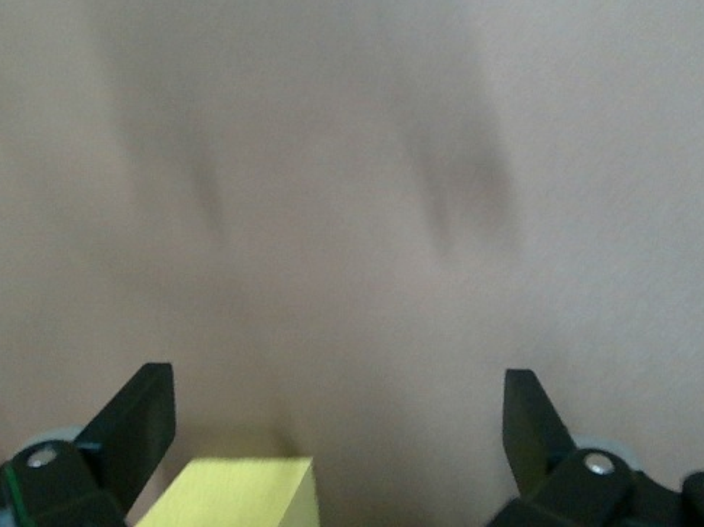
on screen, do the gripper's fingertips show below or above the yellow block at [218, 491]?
In the picture, the gripper's fingertips are above the yellow block at [218, 491].

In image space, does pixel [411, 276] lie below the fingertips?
No.

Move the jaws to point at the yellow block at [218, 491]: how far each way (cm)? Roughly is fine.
That's 6 cm to the left and 7 cm down.

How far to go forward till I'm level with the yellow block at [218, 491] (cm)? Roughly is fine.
6 cm in the pointing direction.

